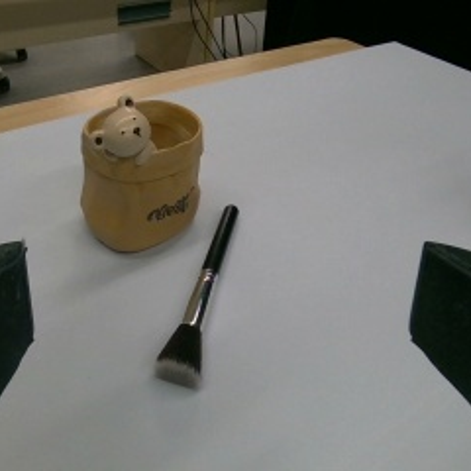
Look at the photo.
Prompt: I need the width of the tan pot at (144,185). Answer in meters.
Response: 0.072

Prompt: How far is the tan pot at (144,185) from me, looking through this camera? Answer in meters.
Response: 0.260

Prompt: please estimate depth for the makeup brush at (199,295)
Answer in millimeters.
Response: 258

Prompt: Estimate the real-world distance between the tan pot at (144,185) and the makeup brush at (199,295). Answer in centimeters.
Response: 7.4

